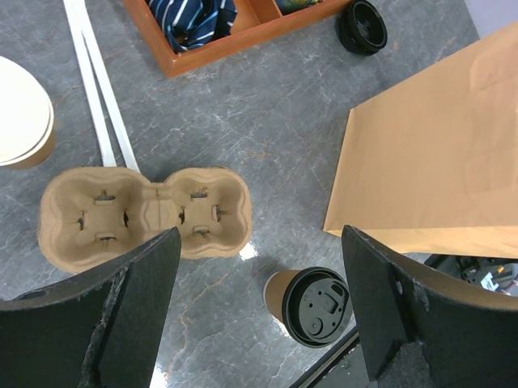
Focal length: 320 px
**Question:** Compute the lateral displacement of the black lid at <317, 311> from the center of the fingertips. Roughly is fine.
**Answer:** To line the gripper up with the black lid at <317, 311>, it needs to move 6 centimetres to the right.

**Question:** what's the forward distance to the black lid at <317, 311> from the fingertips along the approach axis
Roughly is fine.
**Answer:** The gripper's remaining advance to be level with the black lid at <317, 311> is 4 centimetres.

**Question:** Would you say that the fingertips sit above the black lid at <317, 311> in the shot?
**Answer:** Yes.

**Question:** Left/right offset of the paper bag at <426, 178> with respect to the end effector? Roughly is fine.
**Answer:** To be in line with the paper bag at <426, 178>, the fingertips should slide 17 centimetres to the right.

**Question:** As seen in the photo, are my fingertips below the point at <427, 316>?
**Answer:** No.

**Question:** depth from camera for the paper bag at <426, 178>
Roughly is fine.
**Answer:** The camera is separated from the paper bag at <426, 178> by 33 centimetres.

